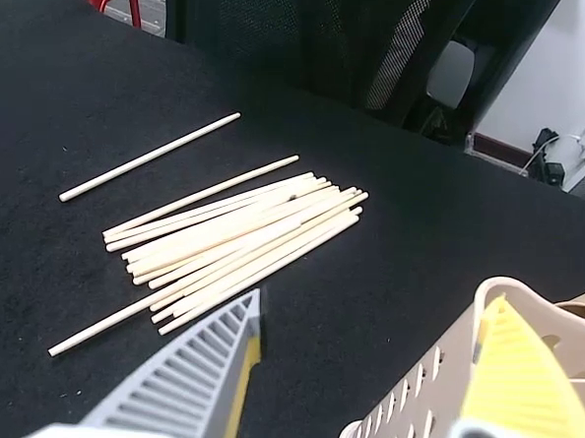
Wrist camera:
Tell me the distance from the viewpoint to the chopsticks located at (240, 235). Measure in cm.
That's 37.8 cm.
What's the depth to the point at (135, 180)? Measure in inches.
The depth is 15.8 in.
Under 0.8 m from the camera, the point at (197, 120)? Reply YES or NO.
YES
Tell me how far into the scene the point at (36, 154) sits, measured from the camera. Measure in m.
It's 0.400 m away.
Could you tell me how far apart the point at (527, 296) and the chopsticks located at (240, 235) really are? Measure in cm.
Straight line: 26.0 cm.
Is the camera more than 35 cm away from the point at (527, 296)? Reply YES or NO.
NO
